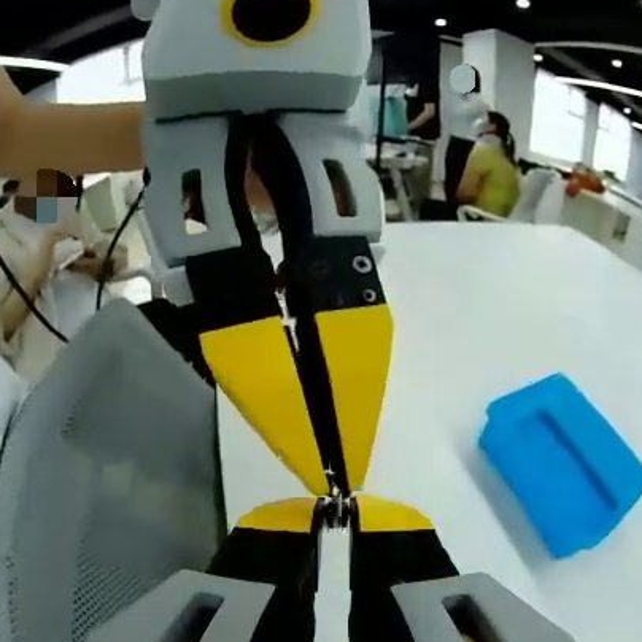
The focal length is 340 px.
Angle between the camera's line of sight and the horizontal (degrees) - 35 degrees
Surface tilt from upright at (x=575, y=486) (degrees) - 88 degrees
